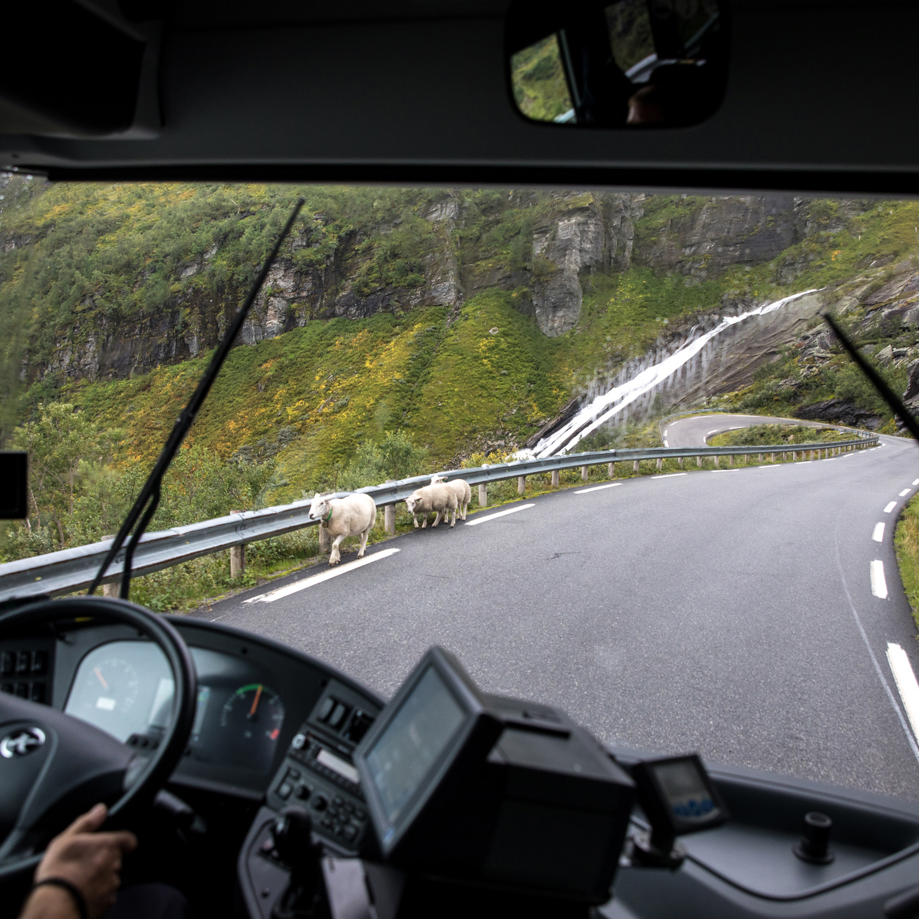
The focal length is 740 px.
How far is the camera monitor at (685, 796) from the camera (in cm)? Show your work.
Edge pixels: (663, 757), (686, 834)
Real size: about 15.7 cm
Size in the image = sqrt((686 - 663)^2 + (834 - 757)^2) = 80 px
Depth = focal length * real size / size in the image = 740 * 15.7 / 80 = 145.2 cm
